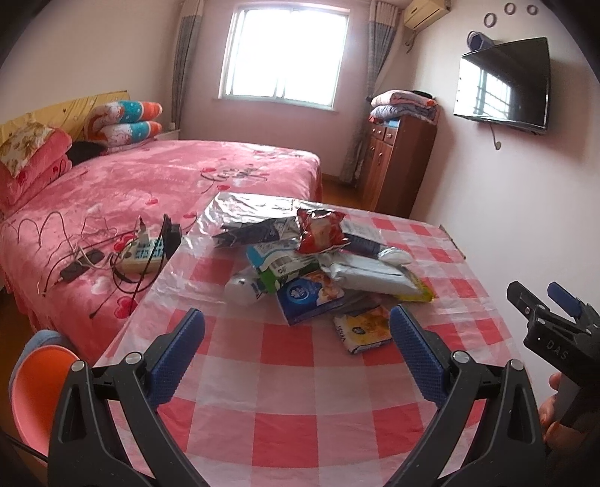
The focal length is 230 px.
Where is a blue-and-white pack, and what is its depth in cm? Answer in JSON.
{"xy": [311, 296], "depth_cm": 25.9}
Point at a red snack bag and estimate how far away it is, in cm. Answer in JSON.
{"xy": [320, 231], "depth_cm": 30.6}
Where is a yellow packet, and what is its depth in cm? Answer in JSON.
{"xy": [366, 327], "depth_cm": 25.7}
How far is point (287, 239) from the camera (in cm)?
29.9
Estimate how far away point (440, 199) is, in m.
1.244
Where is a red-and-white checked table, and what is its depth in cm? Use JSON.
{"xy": [285, 378], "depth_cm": 20.4}
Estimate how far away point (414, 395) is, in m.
0.190
